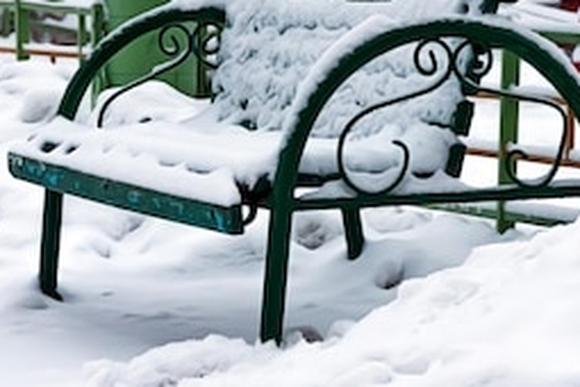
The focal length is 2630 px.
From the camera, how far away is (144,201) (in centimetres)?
639

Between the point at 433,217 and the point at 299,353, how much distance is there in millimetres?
2076

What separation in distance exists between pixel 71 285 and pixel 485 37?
1.56 metres

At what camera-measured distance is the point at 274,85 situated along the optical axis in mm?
7087

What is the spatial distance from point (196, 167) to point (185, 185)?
144 mm

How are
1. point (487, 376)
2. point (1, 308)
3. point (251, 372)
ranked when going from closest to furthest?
point (487, 376) → point (251, 372) → point (1, 308)

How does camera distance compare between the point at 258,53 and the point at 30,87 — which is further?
the point at 30,87

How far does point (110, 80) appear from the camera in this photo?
1028cm

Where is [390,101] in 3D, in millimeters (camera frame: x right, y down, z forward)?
(241, -222, 6336)

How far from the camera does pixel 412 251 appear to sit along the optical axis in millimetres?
7237

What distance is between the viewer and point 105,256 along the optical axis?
7.72 meters

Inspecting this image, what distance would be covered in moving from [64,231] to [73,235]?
65mm

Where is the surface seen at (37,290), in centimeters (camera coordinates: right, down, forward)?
(-69, 26, 718)

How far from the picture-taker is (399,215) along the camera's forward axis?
7.74m

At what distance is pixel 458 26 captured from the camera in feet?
20.8

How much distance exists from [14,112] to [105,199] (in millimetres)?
3047

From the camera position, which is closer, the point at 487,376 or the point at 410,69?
the point at 487,376

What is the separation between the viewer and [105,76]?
32.9ft

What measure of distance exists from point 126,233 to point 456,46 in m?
1.70

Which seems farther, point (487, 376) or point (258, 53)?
point (258, 53)

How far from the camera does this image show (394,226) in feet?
25.1

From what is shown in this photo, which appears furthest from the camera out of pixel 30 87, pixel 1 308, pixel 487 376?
pixel 30 87

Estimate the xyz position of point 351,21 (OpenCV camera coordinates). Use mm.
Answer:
(164, -458, 6995)
